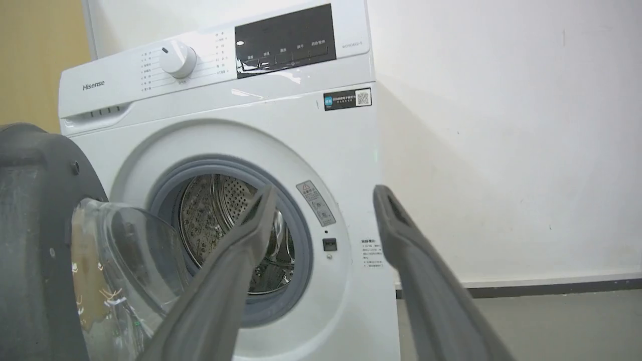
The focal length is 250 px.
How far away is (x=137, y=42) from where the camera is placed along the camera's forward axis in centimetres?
91.9

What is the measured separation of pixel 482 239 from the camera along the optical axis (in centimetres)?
83.8

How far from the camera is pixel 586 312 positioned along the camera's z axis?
738 mm

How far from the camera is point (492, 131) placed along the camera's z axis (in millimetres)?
764

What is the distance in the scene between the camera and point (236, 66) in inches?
14.71

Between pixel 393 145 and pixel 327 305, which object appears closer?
pixel 327 305

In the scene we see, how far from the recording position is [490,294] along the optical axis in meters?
0.870

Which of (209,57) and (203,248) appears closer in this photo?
(209,57)

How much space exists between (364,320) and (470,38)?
819mm

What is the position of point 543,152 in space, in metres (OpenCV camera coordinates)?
(0.704, -0.085, 0.751)

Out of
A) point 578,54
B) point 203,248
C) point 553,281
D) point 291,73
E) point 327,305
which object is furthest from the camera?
point 553,281

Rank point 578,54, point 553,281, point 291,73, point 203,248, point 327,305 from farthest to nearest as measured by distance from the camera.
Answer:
point 553,281 > point 578,54 > point 203,248 > point 327,305 > point 291,73

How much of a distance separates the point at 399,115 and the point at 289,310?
65.5cm

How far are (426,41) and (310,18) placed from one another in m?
0.560

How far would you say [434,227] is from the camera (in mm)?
857

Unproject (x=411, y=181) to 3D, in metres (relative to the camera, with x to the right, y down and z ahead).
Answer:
(0.311, 0.008, 0.840)

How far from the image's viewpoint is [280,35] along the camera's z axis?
355mm

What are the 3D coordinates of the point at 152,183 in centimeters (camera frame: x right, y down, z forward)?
(-31.6, 0.8, 45.6)

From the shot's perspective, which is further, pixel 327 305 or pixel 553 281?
pixel 553 281

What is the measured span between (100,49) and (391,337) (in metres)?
1.413

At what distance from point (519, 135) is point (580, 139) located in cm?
18.1

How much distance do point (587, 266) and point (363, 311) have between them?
945mm

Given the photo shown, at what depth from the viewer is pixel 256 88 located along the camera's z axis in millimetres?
368
